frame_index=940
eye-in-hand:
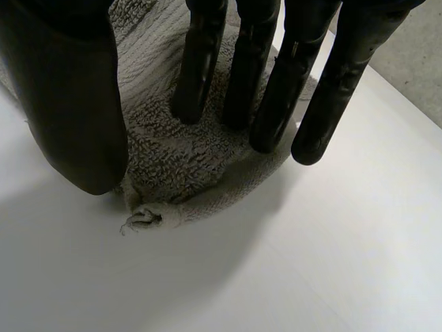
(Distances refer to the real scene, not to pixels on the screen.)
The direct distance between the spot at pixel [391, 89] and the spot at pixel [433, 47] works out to ninety-five millimetres.
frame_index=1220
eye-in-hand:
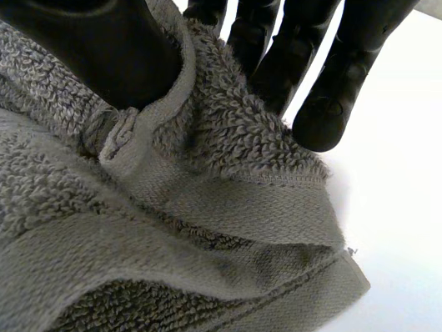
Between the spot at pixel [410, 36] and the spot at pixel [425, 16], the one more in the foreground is the spot at pixel [410, 36].
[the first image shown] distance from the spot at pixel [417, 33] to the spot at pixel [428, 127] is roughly one hundred sixty-five millimetres
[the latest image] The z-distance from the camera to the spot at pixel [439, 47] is four hundred fifty-five millimetres.
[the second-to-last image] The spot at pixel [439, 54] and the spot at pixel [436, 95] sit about sixty-five millimetres from each other.
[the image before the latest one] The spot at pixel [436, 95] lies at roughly five hundred forty-three millimetres from the camera.
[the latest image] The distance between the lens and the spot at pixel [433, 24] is five hundred nineteen millimetres.
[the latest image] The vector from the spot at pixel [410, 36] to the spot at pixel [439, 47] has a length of forty-two millimetres.
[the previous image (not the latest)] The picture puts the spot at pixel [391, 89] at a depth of five hundred twenty-five millimetres.
